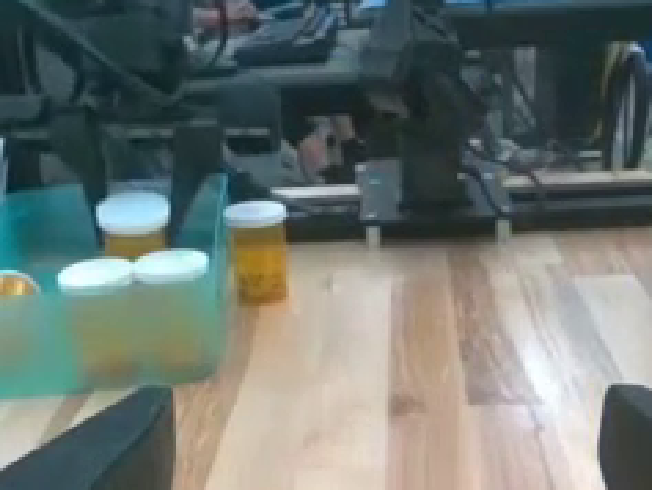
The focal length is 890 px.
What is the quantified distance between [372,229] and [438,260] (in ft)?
0.231

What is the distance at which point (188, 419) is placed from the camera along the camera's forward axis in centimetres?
49.2

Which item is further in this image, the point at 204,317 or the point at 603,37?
the point at 603,37

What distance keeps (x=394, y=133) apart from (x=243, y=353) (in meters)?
0.283

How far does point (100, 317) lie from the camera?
1.685 feet

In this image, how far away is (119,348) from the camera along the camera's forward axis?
1.712 feet

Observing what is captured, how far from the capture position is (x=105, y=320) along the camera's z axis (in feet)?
1.688

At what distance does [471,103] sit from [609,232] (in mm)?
156

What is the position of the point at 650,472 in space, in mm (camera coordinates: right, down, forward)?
(34, 24, 93)

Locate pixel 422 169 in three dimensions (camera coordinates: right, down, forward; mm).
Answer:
(82, -64, 767)

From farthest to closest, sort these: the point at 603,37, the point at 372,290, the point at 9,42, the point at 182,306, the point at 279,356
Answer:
1. the point at 603,37
2. the point at 9,42
3. the point at 372,290
4. the point at 279,356
5. the point at 182,306

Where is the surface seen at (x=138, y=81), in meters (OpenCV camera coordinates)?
(-0.121, -0.105, 0.572)

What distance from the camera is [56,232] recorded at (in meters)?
0.754

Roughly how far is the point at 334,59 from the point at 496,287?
2.684 feet

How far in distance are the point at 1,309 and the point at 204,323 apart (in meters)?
0.117

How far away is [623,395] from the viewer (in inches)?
4.04

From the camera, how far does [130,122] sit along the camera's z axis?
0.575 m

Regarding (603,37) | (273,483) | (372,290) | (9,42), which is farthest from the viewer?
(603,37)

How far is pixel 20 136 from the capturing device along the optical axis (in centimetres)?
59.2

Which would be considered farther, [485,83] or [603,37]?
[603,37]

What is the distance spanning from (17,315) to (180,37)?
0.675ft

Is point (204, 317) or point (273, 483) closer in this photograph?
point (273, 483)

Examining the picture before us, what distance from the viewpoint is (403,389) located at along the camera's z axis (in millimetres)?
510
